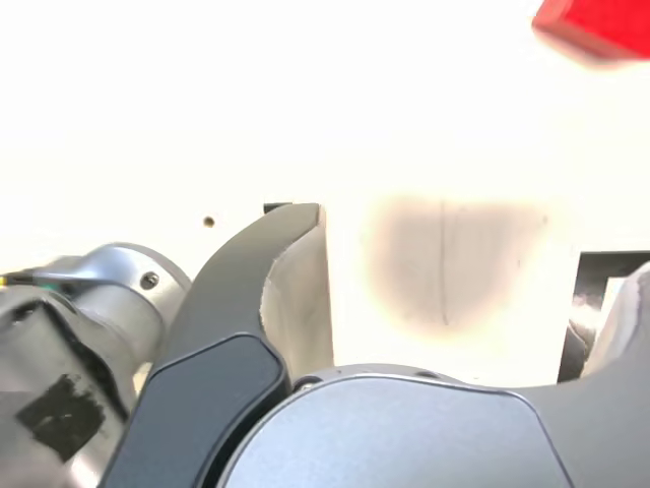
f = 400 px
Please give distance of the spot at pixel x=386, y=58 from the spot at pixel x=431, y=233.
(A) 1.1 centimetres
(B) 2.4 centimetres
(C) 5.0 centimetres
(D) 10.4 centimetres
(D)
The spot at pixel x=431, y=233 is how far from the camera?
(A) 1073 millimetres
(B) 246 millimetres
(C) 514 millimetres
(B)
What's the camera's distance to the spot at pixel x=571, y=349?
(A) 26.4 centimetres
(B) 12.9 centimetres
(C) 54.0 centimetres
(A)
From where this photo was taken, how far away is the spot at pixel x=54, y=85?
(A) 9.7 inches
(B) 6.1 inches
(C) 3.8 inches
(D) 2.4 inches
(A)
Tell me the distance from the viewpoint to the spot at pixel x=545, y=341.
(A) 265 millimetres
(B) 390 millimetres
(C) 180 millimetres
(A)
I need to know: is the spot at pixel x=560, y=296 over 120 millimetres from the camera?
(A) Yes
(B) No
(A)
